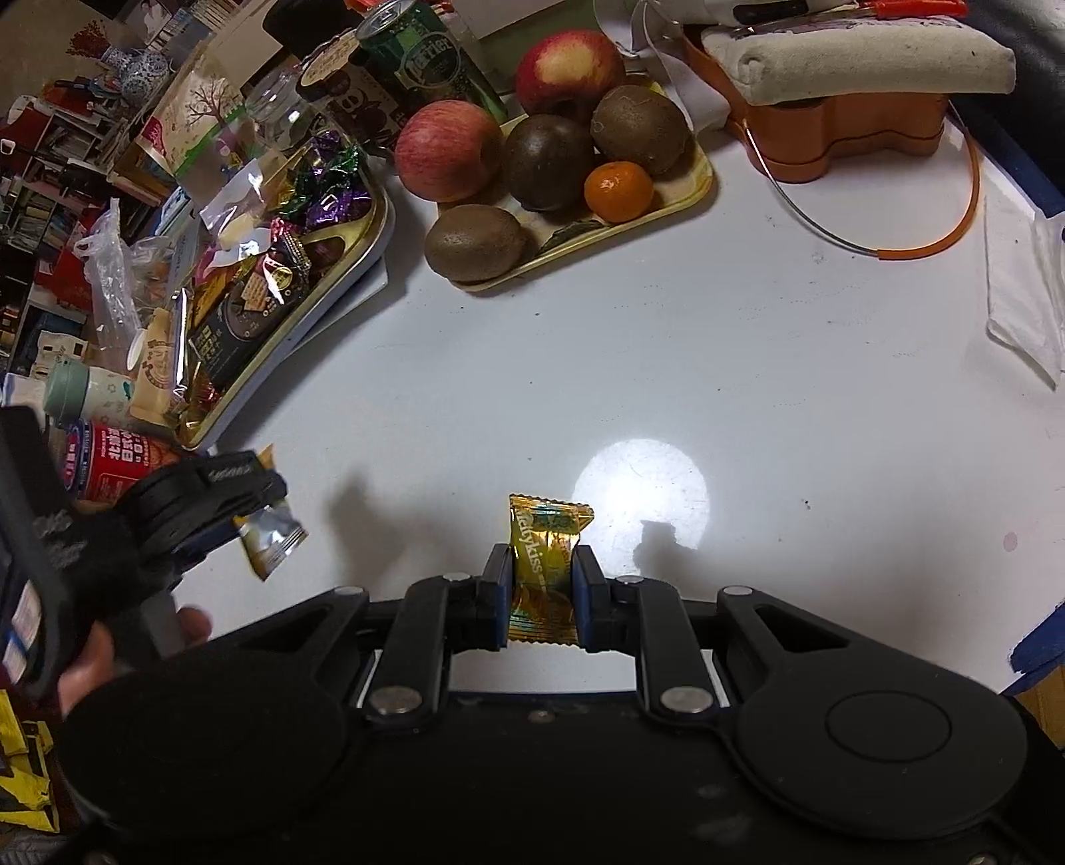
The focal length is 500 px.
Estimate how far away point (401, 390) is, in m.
0.333
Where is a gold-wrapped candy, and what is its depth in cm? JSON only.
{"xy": [545, 529], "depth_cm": 14.0}
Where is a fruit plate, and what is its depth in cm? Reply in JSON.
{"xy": [564, 232], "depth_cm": 29.2}
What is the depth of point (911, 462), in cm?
19.8
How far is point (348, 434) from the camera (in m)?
0.346
